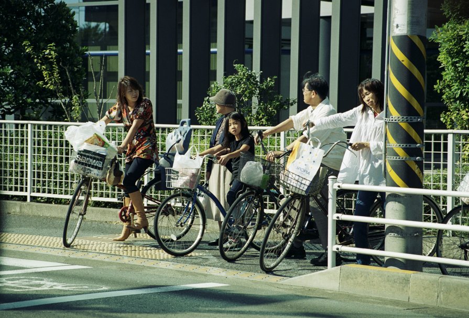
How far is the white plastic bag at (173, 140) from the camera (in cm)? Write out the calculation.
Edge pixels: (175, 129), (175, 152)
True size ≈ 28.0 cm
Size in the image = 152 − 129 = 23 px
Focal length ≈ 1350 px
Depth = focal length × true size ÷ size in the image = 1350 × 28.0 ÷ 23 = 1643.5 cm
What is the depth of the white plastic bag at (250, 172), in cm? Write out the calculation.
Edge pixels: (251, 160), (251, 186)
True size ≈ 26.3 cm
Size in the image = 186 − 160 = 26 px
Depth = focal length × true size ÷ size in the image = 1350 × 26.3 ÷ 26 = 1365.6 cm
